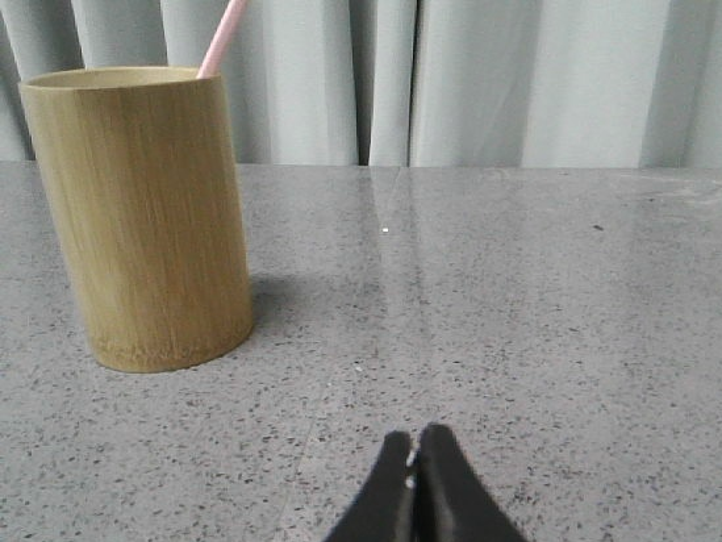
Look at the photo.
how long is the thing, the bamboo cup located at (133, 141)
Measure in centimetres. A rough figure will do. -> About 15 centimetres
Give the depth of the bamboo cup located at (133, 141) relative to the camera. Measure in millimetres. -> About 257 millimetres
